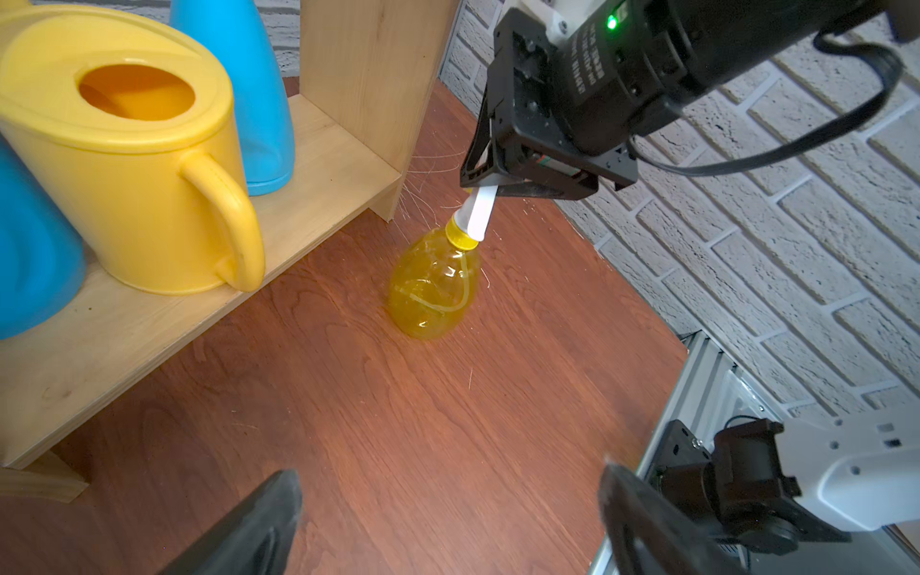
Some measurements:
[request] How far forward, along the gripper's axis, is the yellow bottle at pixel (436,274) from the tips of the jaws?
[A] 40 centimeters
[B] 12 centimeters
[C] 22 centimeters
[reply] [C]
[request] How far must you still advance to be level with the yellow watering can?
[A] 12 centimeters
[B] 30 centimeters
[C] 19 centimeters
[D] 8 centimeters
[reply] [A]
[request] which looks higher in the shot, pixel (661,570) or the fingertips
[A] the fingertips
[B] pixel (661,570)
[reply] [A]
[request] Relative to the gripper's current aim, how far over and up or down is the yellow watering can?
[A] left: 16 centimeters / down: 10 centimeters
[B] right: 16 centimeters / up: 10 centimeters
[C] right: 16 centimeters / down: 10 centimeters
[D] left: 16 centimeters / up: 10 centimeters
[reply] [D]
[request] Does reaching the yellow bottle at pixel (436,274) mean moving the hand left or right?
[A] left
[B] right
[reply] [A]
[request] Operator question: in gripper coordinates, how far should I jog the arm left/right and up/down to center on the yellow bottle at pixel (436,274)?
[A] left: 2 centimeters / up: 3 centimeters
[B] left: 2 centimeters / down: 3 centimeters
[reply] [B]
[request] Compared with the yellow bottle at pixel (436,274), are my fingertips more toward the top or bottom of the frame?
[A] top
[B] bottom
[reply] [B]
